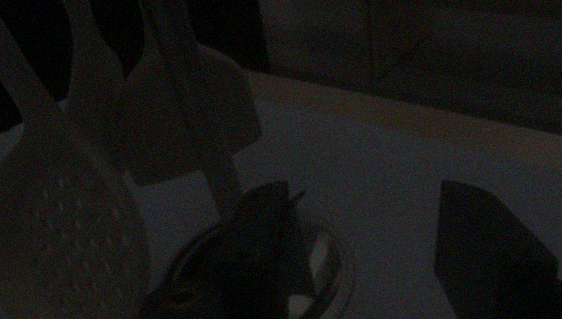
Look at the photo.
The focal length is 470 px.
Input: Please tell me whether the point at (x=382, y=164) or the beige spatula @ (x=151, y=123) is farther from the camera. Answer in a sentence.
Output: I think the point at (x=382, y=164).
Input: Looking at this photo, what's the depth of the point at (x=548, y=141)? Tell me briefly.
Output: Roughly 44.1 cm from the viewpoint.
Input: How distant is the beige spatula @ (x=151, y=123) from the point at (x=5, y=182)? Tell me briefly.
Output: 10.0 cm or so.
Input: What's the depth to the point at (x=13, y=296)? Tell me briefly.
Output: 23.3 cm.
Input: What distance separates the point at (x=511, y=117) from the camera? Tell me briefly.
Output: 152.7 cm, roughly.
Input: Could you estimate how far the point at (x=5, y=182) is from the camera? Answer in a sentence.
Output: The depth is 22.4 cm.
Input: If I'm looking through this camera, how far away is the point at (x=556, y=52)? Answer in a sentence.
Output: It's 183.0 cm away.
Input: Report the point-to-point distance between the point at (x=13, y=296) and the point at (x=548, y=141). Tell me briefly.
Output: Close to 45.2 cm.
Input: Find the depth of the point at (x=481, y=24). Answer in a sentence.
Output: I'd say 216.0 cm.
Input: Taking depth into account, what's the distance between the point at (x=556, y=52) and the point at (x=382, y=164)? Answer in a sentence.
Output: The distance is about 178.6 cm.
